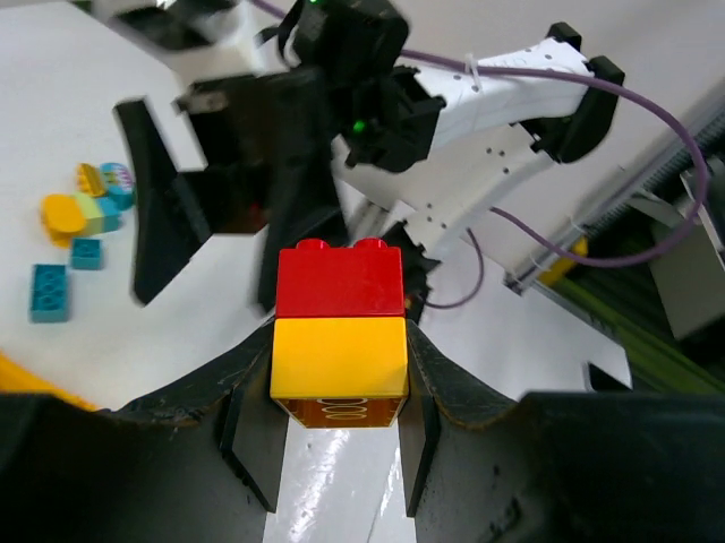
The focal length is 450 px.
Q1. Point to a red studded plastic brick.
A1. <341, 283>

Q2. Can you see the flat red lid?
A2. no

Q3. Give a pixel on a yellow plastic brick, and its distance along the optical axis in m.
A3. <341, 356>, 0.105 meters

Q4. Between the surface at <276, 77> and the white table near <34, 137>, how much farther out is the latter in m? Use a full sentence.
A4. From the viewpoint, the white table near <34, 137> is farther than the surface at <276, 77> by approximately 0.377 meters.

